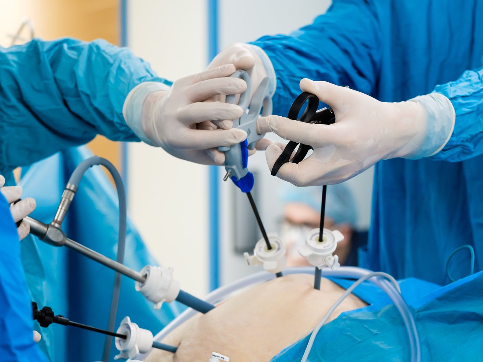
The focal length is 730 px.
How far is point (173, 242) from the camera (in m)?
2.101
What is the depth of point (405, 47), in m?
1.035
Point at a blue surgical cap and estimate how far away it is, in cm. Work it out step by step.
Location: (332, 201)
Edge pixels: (280, 189), (356, 210)
Size in the image = √((356 - 280)² + (210 - 189)²) = 79 px
Physical size ≈ 19.4 cm
Depth = focal length · physical size / size in the image = 730 · 19.4 / 79 = 179.3 cm
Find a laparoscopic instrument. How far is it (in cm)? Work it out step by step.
Location: (241, 172)
Edge pixels: (241, 70), (267, 270)
Size in the image = √((267 - 241)² + (270 - 70)²) = 202 px
Physical size ≈ 22.5 cm
Depth = focal length · physical size / size in the image = 730 · 22.5 / 202 = 81.3 cm
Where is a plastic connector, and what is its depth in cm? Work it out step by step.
Location: (322, 248)
Edge pixels: (309, 262), (338, 231)
Size in the image = √((338 - 309)² + (262 - 231)²) = 42 px
Physical size ≈ 4.6 cm
Depth = focal length · physical size / size in the image = 730 · 4.6 / 42 = 80.0 cm
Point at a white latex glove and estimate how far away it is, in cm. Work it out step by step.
Location: (361, 134)
Edge pixels: (267, 151), (454, 117)
Size in the image = √((454 - 267)² + (151 - 117)²) = 190 px
Physical size ≈ 19.2 cm
Depth = focal length · physical size / size in the image = 730 · 19.2 / 190 = 73.8 cm
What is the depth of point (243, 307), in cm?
82.5
